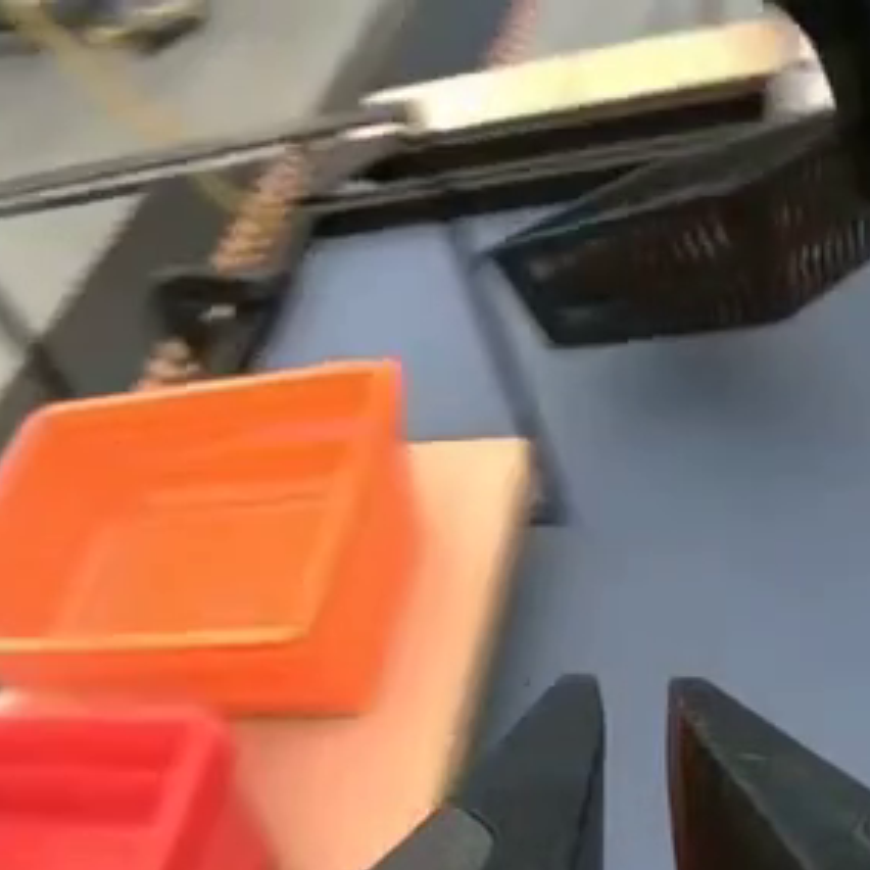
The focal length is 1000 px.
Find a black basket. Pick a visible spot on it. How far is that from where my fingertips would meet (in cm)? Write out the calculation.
Where the fingertips would meet: at (630, 734), depth ≈ 11.0 cm
Black basket: at (709, 243), depth ≈ 34.8 cm
Forward = object depth - fingertip depth = 34.8 - 11.0 = 23.8 cm
Right of the fingertips ≈ 5.0 cm
Down from the fingertips ≈ -13.1 cm
Distance = √(forward² + right² + down²) = √(23.8² + 5.0² + (-13.1)²) = 27.6 cm
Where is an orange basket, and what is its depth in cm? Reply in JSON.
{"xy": [179, 562], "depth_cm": 38.8}
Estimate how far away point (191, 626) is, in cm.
36.7
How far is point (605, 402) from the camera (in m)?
0.459
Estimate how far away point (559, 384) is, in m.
0.476
